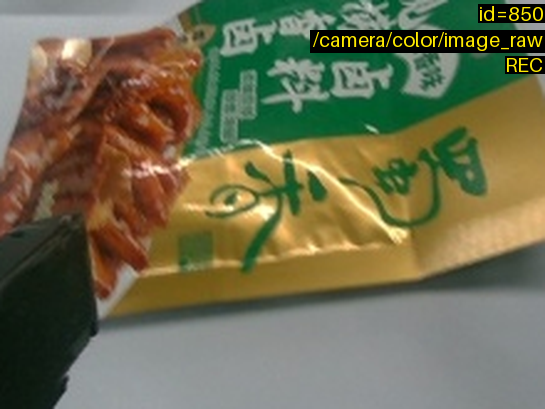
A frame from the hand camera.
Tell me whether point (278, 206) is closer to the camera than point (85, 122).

yes

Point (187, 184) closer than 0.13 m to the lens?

no

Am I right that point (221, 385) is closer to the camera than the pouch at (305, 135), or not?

yes

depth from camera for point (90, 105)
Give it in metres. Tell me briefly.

Point (90, 105) is at a depth of 0.252 m.

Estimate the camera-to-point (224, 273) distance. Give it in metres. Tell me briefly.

Relative to the camera, point (224, 273) sits at a depth of 0.186 m.

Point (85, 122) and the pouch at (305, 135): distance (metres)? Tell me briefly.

The distance separating point (85, 122) and the pouch at (305, 135) is roughly 0.104 m.

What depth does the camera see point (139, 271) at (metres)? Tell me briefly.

Seen from the camera, point (139, 271) lies at a depth of 0.196 m.

